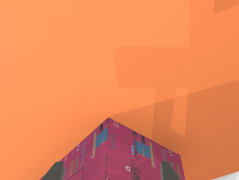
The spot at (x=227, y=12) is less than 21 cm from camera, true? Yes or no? Yes.
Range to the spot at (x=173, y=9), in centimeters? 15.4 cm, roughly.
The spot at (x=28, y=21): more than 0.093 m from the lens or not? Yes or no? Yes.
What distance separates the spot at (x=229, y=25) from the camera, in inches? It's roughly 6.3 in from the lens.
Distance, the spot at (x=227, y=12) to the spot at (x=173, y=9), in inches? About 1.3 in apart.
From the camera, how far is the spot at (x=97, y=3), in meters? That's 0.152 m.
